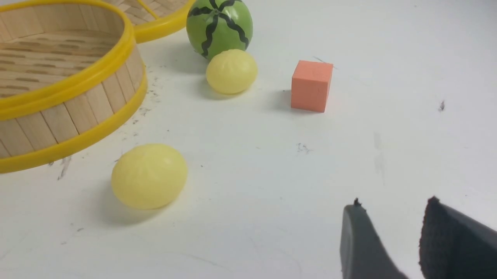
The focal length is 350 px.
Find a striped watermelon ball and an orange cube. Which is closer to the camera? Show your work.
Striped watermelon ball: at (219, 18), depth ≈ 36.4 cm
Orange cube: at (311, 78), depth ≈ 32.3 cm
Compare the depths: 32.3 < 36.4
Closer: orange cube
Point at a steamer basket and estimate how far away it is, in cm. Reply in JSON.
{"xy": [73, 78], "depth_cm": 28.8}
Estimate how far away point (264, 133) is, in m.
0.33
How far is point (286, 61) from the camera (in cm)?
41.4
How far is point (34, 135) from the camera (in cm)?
29.3
